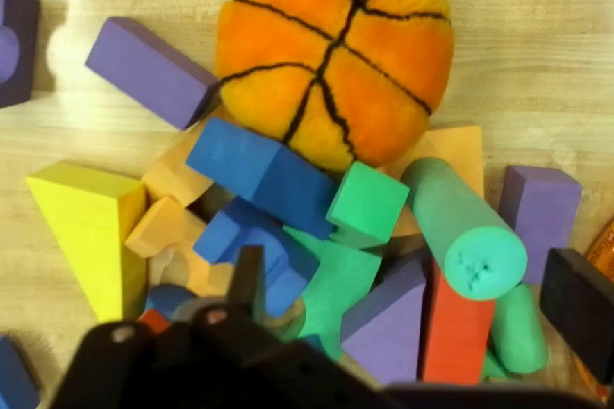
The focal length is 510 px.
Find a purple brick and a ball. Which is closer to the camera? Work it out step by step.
Purple brick: at (148, 76), depth ≈ 33.1 cm
Ball: at (335, 64), depth ≈ 25.2 cm
Comparison: 25.2 < 33.1
Closer: ball
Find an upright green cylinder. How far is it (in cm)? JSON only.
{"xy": [456, 224], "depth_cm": 23.7}
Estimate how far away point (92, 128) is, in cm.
38.6
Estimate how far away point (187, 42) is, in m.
0.357
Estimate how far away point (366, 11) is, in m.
0.245
